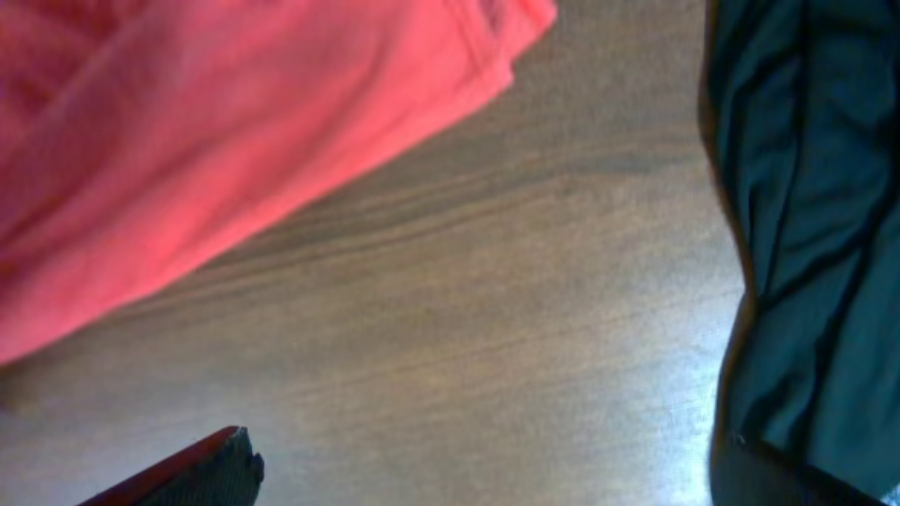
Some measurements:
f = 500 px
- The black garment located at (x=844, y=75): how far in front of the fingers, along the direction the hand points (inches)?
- ~7.0 inches.
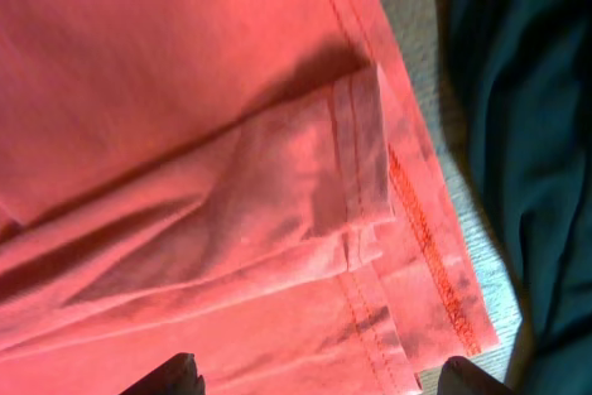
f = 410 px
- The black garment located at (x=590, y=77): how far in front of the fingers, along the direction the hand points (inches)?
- ~2.5 inches.
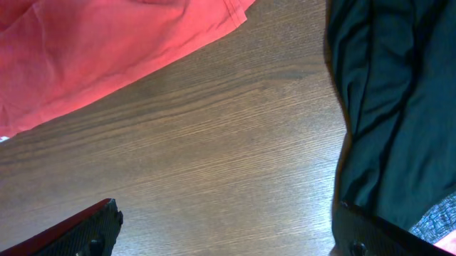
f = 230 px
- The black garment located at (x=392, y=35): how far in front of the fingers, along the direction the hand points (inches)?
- ~7.2 inches.
